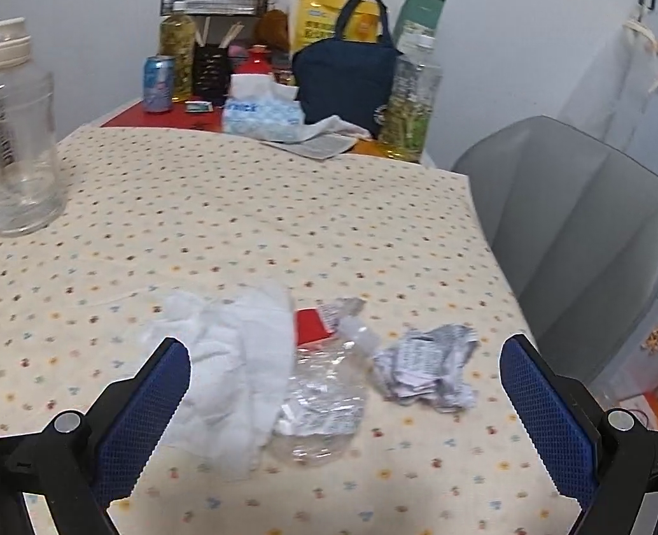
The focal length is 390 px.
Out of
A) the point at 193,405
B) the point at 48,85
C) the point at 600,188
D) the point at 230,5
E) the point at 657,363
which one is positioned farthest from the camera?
the point at 657,363

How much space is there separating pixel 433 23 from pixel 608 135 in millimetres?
700

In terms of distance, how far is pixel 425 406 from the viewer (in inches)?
10.86

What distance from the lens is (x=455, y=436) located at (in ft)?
0.840

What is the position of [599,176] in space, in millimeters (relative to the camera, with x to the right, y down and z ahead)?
(498, -157, 581)

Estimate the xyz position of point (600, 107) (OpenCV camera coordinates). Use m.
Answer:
(0.864, -0.489, 0.948)

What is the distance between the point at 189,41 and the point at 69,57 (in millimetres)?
544

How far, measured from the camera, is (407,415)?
0.878 feet

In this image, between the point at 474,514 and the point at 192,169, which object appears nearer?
the point at 474,514

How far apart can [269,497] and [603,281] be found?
0.595m

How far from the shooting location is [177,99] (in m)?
0.785

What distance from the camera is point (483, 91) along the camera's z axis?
1000 millimetres

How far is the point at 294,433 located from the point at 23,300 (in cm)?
26.3

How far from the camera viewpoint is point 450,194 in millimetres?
606

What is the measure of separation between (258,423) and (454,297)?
25.0 cm

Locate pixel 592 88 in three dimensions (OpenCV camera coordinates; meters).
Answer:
(0.829, -0.544, 0.931)

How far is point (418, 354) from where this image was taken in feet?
0.893

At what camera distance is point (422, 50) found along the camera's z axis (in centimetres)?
59.2

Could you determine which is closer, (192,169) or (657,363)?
(192,169)

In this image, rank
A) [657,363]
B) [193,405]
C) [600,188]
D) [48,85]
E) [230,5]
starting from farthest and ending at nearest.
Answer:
[657,363] > [230,5] > [600,188] > [48,85] > [193,405]

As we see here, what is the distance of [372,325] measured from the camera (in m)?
0.340

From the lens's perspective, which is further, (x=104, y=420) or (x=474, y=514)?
(x=474, y=514)

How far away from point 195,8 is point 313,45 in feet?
1.164
